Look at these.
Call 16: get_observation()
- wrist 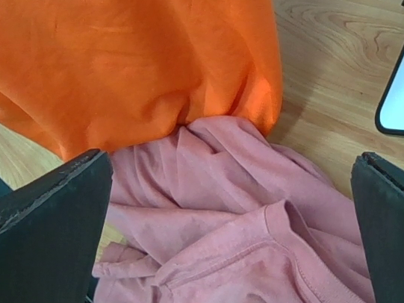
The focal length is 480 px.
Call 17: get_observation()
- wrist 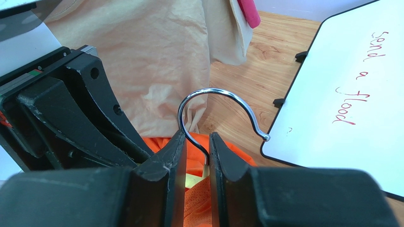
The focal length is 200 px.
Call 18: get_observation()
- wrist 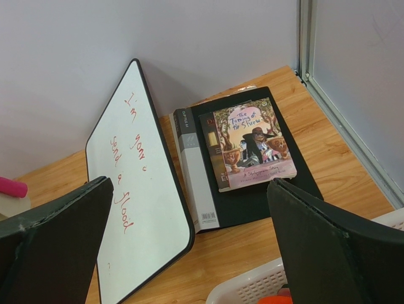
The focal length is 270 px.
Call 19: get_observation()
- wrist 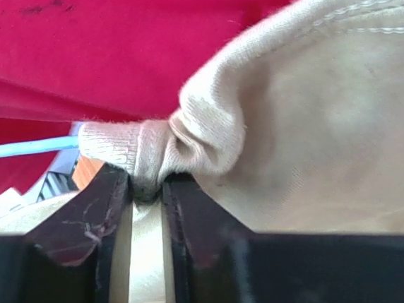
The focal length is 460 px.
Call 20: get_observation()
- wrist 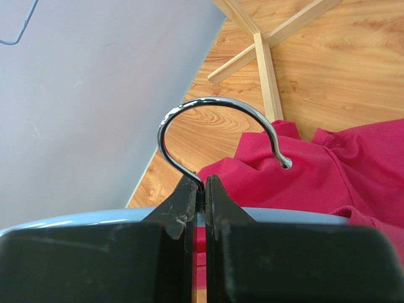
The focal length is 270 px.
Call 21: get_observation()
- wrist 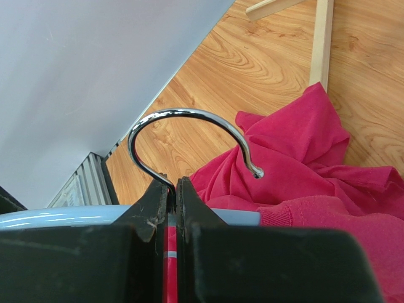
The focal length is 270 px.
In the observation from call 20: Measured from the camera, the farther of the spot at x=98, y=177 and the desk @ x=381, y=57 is the spot at x=98, y=177.
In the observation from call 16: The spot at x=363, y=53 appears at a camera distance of 484 mm.
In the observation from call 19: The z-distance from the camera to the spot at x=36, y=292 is 41 mm.
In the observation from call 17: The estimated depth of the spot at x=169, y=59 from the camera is 359 mm.
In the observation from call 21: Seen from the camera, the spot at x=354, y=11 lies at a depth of 392 mm.
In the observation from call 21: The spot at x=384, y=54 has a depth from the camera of 347 mm.
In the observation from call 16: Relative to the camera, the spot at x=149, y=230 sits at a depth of 481 mm.
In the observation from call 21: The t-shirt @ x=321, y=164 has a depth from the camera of 278 mm.
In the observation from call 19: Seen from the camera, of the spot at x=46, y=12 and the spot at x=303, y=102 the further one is the spot at x=46, y=12.
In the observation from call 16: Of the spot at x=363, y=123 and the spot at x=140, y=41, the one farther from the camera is the spot at x=363, y=123.
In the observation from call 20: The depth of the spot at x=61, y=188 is 648 mm.
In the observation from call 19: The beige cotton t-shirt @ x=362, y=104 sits 151 mm from the camera.
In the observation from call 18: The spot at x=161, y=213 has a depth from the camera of 394 mm.
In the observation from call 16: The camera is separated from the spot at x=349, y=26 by 502 mm.
